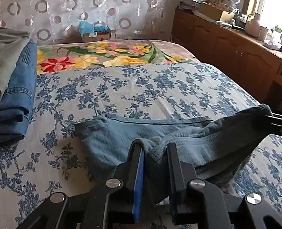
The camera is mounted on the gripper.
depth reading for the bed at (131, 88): 389 millimeters
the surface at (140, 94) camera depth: 375 millimeters
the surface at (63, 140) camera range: 261 millimeters
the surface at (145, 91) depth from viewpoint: 386 millimeters
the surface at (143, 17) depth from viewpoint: 1886 millimeters
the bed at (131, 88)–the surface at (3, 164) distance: 288 millimeters
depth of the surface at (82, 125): 263 millimeters
